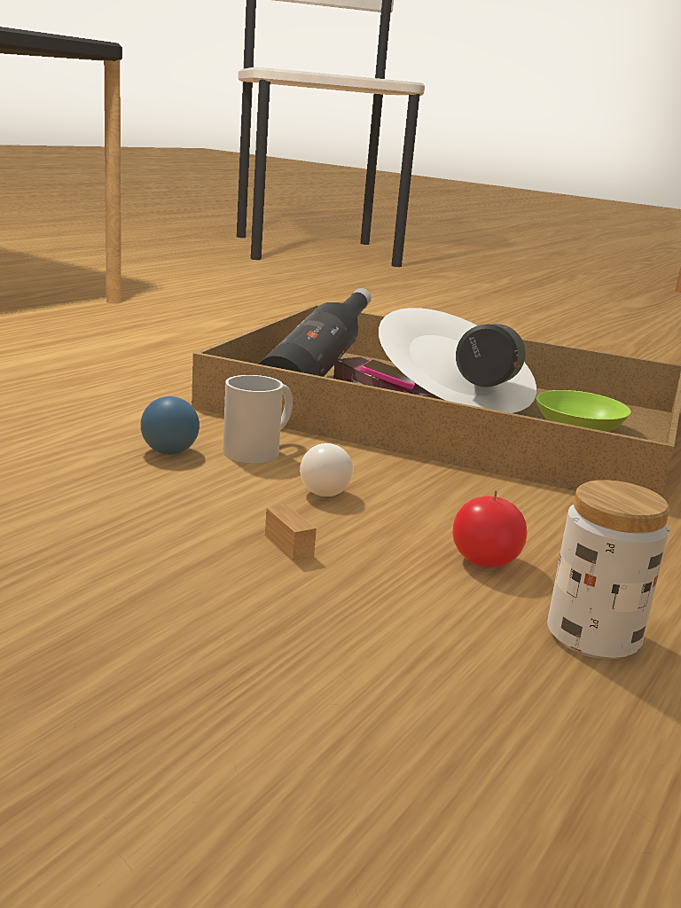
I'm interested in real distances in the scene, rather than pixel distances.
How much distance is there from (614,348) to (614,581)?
1137 mm

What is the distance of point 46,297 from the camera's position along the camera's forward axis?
5.728 ft

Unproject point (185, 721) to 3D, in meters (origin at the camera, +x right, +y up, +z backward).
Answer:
(-0.103, -0.178, -0.605)

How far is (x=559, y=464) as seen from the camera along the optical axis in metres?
1.042

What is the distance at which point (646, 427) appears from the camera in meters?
1.281

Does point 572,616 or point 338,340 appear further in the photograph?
point 338,340

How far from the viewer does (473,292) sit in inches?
85.70

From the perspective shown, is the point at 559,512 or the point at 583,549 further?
the point at 559,512

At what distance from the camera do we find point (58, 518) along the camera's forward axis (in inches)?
34.27

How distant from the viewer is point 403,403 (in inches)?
42.95

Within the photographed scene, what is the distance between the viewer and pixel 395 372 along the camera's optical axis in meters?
1.238

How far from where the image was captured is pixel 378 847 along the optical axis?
0.516m

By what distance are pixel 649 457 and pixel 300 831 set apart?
2.095ft

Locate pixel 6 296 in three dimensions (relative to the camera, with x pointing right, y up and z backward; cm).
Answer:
(-63.5, 29.9, -172.5)

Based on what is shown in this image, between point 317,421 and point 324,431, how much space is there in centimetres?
1.5

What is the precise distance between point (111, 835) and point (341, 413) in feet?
2.247

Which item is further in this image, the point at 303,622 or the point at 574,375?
the point at 574,375
